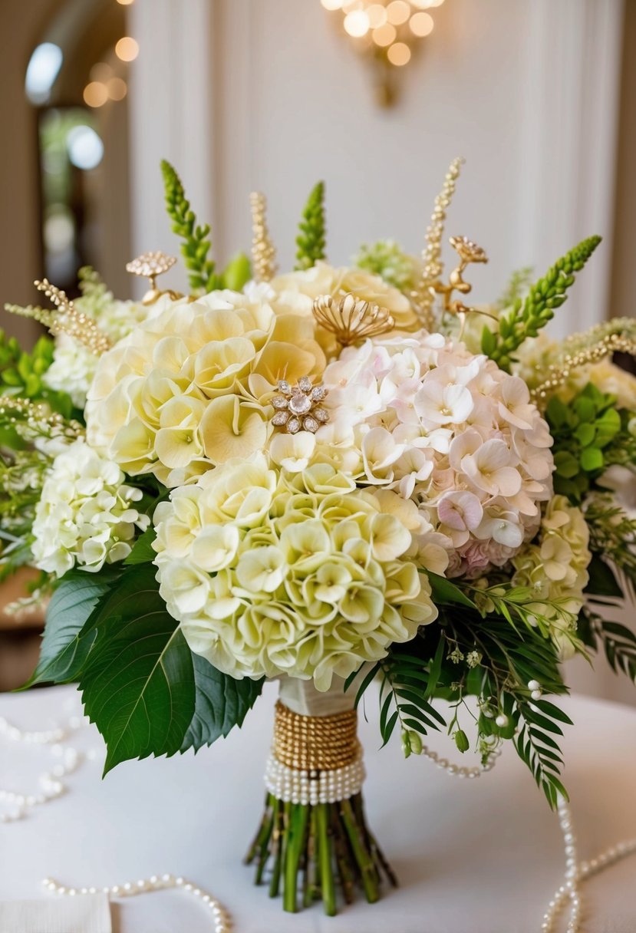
Prompt: At what distance from the camera does the pearl bracelet wrap at <314, 758> appear?
Options: 0.888 metres | 3.593 metres | 1.786 metres | 0.441 metres
Response: 0.888 metres

Prompt: Give me the depth of the cream hydrangea at <285, 570>.
Options: 0.723 metres | 0.404 metres | 1.294 metres
Response: 0.723 metres

Prompt: At what distance from the camera does the green leaf at <139, 683> appear?
Options: 0.785 metres | 0.220 metres | 0.415 metres
Response: 0.785 metres

